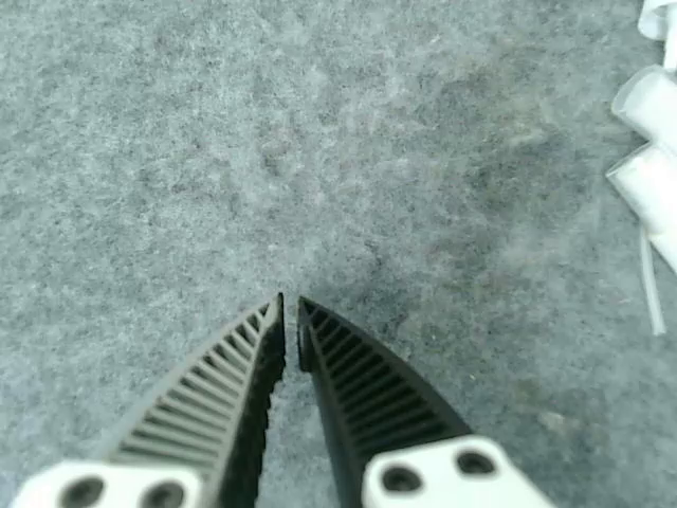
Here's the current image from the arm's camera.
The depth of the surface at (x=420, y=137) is 17.1 cm.
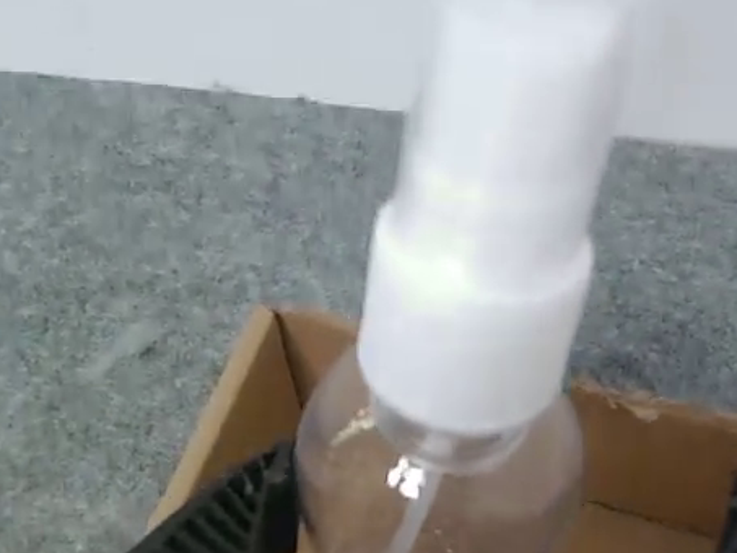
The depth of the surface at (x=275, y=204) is 26.3 cm.
